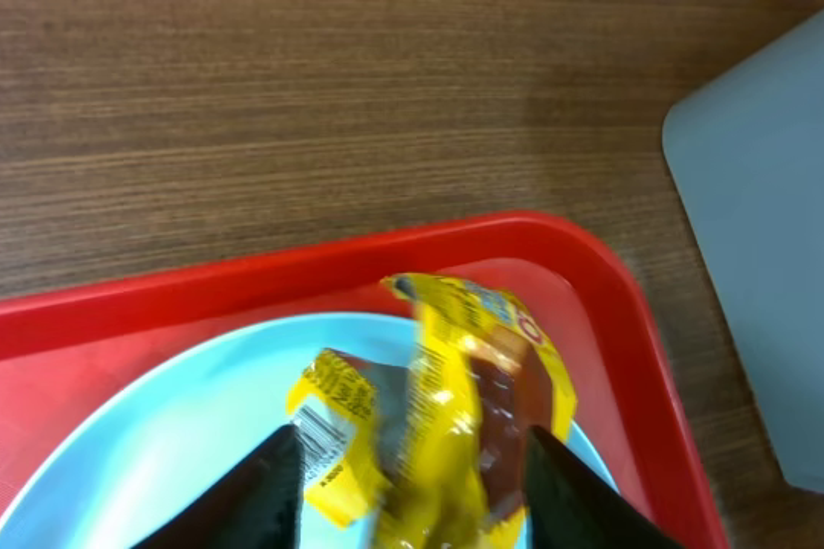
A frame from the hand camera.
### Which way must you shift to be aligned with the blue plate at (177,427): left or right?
Left, I think.

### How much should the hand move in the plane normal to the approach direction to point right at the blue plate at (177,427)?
Go 6.9 cm left and 3.1 cm down.

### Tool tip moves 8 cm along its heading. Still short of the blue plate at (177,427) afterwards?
no

